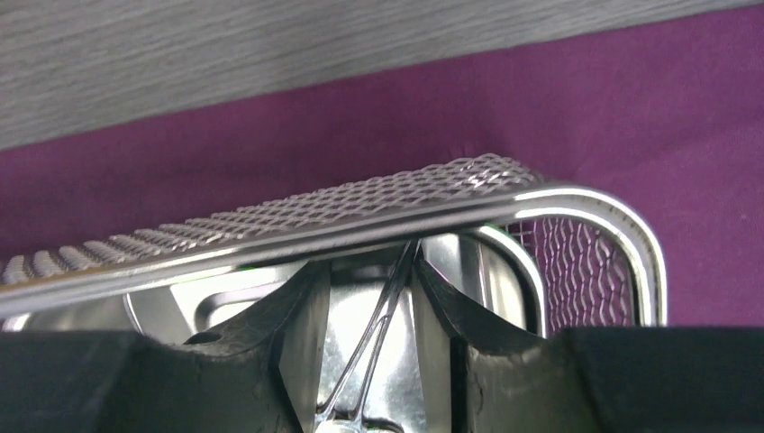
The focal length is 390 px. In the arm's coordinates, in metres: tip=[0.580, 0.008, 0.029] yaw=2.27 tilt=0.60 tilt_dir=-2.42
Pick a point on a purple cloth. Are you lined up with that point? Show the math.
Purple cloth: pixel (624, 108)
Spot straight below the gripper: (369, 265)
Offset right in the image ≈ 0.091 m
Offset up in the image ≈ 0.060 m
Image right, in the arm's axes = (cos(yaw), sin(yaw)) = (cos(2.27), sin(2.27)) = (-0.644, 0.765)
Image up, in the arm's axes = (-sin(yaw), cos(yaw)) = (-0.765, -0.644)
Move = offset right * image right + offset up * image up = 0.091 * (-0.644, 0.765) + 0.060 * (-0.765, -0.644) = (-0.105, 0.031) m
New position = tip + move = (0.580, 0.008) + (-0.105, 0.031) = (0.475, 0.039) m
Length of the move = sqrt((-0.105)^2 + 0.031^2) = 0.109 m
Lined up (within 0.02 m)? 0.109 >= 0.02, so no
